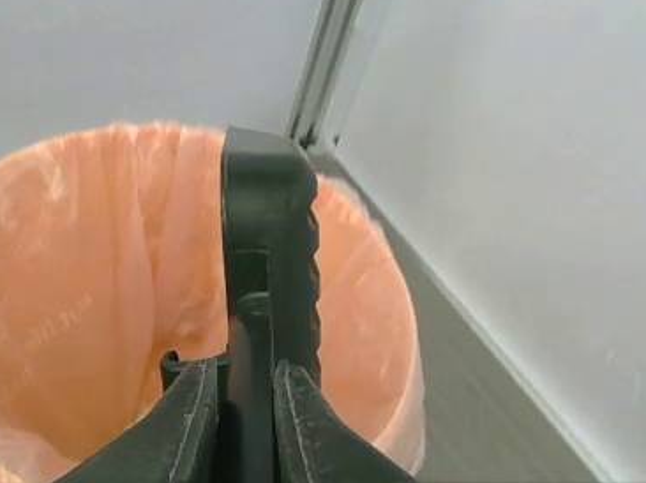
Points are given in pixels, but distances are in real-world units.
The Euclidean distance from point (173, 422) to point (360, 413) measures 22.2 cm.
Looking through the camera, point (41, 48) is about 61.0 cm away.
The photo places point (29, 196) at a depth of 34.6 cm.
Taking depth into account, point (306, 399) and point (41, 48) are 58.8 cm apart.
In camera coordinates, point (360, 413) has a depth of 31.4 cm.
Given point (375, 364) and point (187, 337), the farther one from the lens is point (187, 337).
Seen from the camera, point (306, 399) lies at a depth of 11.6 cm.
